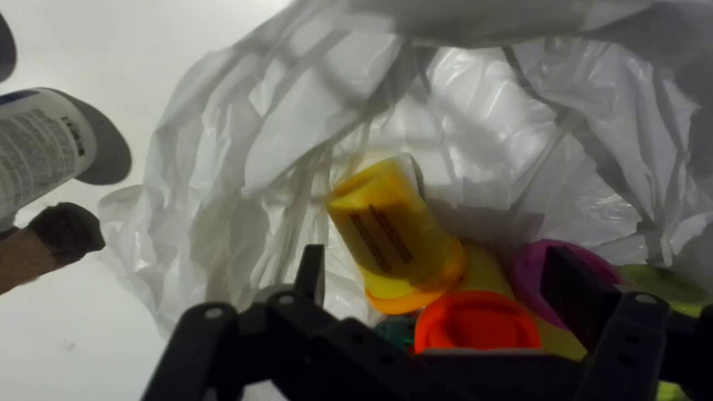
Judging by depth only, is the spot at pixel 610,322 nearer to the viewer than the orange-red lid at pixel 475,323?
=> Yes
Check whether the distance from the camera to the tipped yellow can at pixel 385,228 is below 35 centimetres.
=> Yes
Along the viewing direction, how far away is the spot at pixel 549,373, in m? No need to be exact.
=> It's roughly 0.09 metres from the lens.
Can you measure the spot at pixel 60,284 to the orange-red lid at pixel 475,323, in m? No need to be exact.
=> It's about 0.26 metres.
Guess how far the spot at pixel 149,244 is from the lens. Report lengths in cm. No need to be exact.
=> The spot at pixel 149,244 sits about 16 centimetres away.
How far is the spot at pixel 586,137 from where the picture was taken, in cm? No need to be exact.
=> It's 18 centimetres away.
